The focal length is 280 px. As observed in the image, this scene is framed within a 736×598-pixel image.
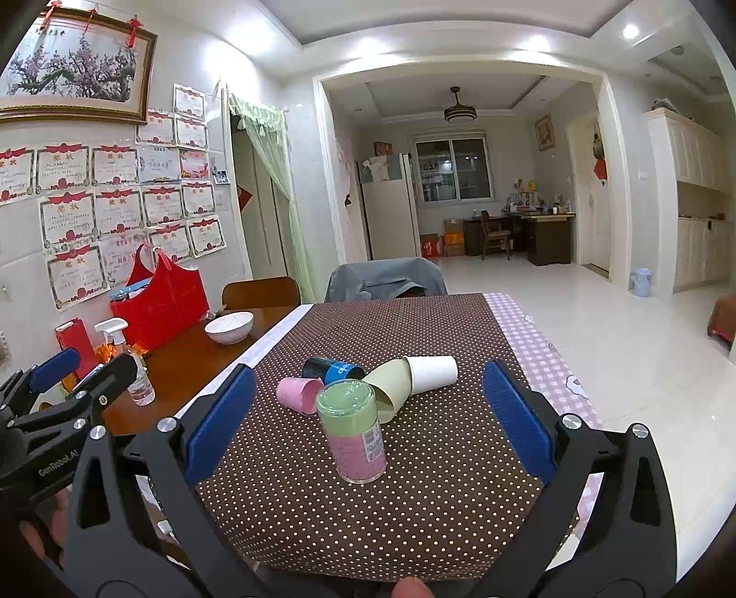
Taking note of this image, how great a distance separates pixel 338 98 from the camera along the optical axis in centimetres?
318.5

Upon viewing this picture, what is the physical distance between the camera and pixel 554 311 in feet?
7.185

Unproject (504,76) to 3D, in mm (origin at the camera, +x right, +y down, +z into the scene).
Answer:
(1763, -2737, 2636)

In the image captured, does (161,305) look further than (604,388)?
No

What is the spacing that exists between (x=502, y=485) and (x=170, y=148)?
5.755 ft

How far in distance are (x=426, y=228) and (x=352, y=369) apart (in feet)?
16.530

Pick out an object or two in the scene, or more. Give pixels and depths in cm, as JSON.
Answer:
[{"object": "pink cup", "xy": [299, 393], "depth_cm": 44.0}, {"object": "pale green cup", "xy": [391, 387], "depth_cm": 40.8}, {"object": "white cup", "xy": [433, 371], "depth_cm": 45.7}, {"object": "brown dotted cloth", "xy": [414, 506], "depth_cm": 25.5}]

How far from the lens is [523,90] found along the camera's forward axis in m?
2.993

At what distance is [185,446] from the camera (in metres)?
0.063

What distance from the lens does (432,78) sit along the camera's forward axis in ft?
9.642

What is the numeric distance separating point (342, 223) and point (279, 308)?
190.5cm

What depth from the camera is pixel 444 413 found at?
1.352 ft

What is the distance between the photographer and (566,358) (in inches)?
59.84

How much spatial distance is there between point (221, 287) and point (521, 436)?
67.63 inches

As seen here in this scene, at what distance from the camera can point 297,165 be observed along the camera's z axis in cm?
254.2

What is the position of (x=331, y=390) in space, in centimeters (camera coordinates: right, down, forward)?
(-4.3, 12.0, 30.8)

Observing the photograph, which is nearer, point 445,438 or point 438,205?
point 445,438

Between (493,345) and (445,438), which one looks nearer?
(445,438)
